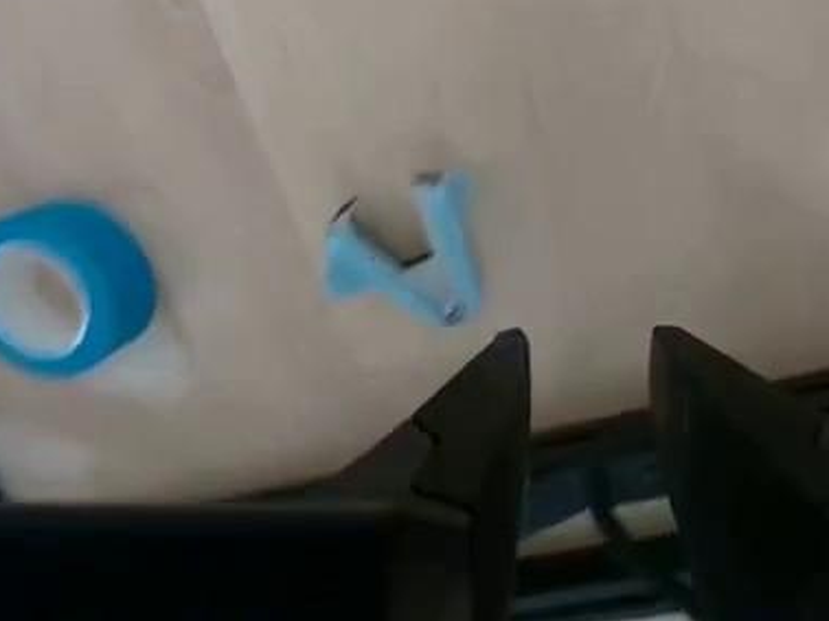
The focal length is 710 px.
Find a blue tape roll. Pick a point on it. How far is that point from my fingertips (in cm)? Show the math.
Where the fingertips would meet: at (586, 357), depth ≈ 10.9 cm
Blue tape roll: at (55, 281), depth ≈ 24.7 cm
Forward = object depth − fingertip depth = 24.7 − 10.9 = 13.8 cm
Right of the fingertips ≈ -17.2 cm
Down from the fingertips ≈ -0.2 cm
Total distance = √(forward² + right² + down²) = √(13.8² + (-17.2)² + (-0.2)²) = 22.1 cm
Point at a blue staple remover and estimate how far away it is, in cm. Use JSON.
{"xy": [435, 286], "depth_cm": 23.5}
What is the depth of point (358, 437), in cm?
27.5
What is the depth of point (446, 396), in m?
0.08
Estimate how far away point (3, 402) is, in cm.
29.8
